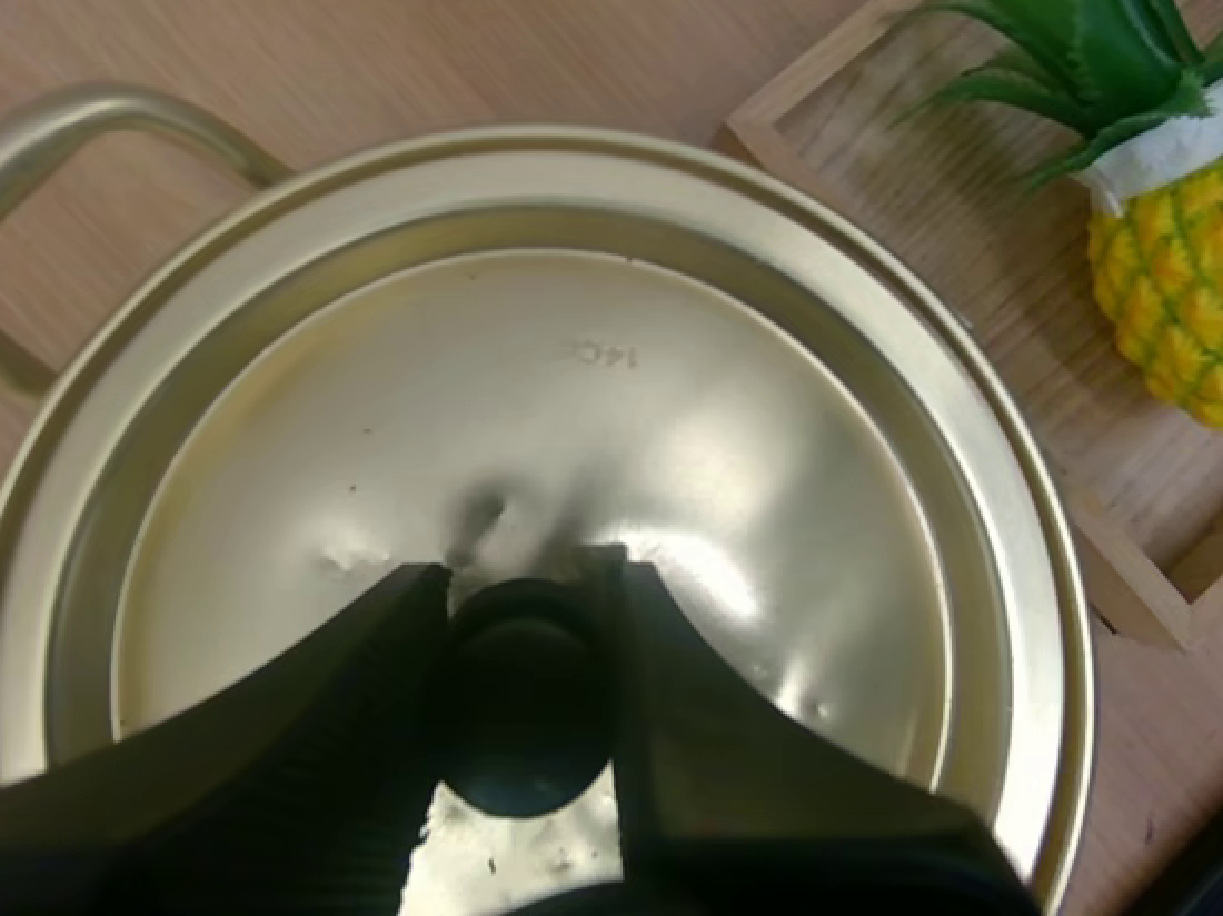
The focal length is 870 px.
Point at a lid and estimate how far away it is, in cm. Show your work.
Location: (483, 350)
Edges: (29, 437), (1065, 535)
Size in the image = √((1065 - 29)² + (535 - 437)²) = 1041 px
True size ≈ 16.2 cm
Distance from the camera = focal length · true size / size in the image = 870 · 16.2 / 1041 = 13.5 cm
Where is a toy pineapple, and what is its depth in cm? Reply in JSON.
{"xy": [1199, 176], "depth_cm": 16.9}
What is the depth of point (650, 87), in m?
0.221
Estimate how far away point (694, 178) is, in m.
0.142
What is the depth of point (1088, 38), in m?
0.166
